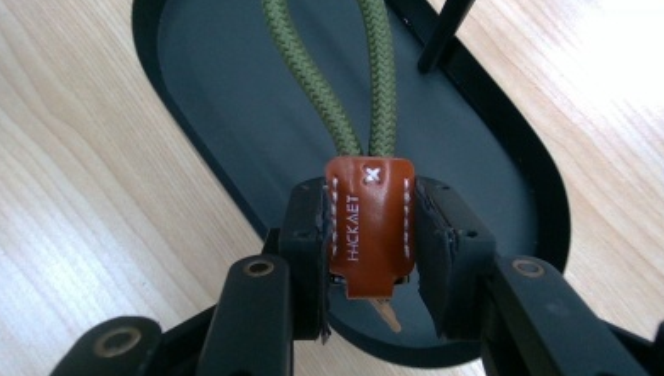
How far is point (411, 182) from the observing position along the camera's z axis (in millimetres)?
99

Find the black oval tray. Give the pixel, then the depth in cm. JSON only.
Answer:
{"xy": [199, 85], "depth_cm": 23.4}

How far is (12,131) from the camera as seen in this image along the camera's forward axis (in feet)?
0.754

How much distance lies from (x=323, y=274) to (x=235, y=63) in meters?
0.192

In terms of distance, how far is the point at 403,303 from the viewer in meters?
0.216

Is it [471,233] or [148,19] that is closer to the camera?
[471,233]

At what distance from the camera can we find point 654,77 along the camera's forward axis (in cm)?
23.3

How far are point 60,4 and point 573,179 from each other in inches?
13.60

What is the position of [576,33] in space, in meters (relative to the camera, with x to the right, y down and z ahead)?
(0.161, -0.102, 0.237)

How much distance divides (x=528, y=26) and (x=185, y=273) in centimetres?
26.7

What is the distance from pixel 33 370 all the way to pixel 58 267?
0.189ft

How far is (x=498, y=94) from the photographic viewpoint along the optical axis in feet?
0.670

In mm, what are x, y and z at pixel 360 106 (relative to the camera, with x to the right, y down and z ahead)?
(18, -51, 231)

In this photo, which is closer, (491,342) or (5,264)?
(491,342)

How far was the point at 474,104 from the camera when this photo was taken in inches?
8.97

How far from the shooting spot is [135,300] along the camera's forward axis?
218mm

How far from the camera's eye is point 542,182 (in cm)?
21.0
